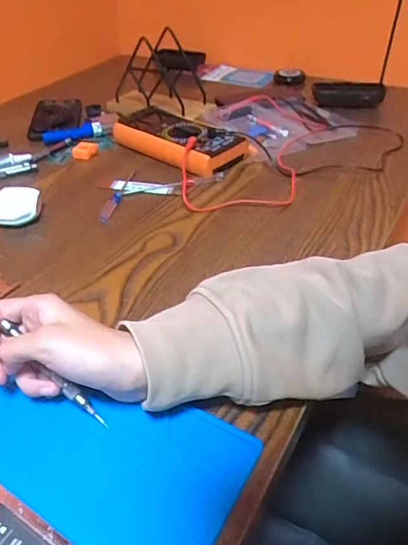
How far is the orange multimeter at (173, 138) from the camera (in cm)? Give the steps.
Edges: (117, 120), (240, 161)
True size ≈ 17.8 cm
Size in the image = √((240 − 117)² + (161 − 120)²) = 130 px
Focal length ≈ 460 px
Depth = focal length × true size ÷ size in the image = 460 × 17.8 ÷ 130 = 63.0 cm
